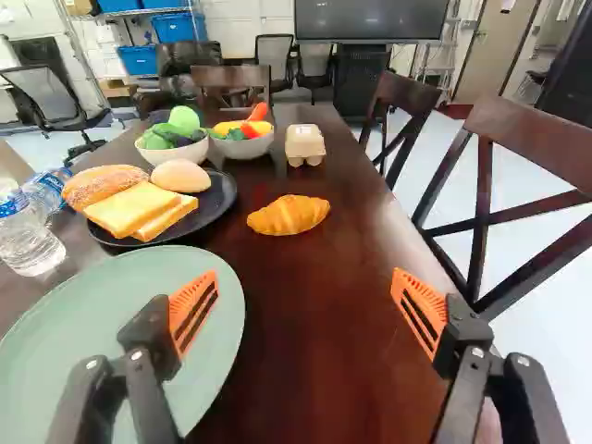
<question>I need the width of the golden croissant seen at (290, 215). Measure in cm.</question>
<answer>6.2 cm</answer>
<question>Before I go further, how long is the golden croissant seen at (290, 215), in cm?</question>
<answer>13.3 cm</answer>
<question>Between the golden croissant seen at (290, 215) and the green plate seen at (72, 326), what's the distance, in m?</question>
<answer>0.288 m</answer>
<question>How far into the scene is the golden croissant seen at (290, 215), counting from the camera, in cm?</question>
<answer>34.1 cm</answer>
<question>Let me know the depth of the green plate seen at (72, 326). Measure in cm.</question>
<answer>23.6 cm</answer>
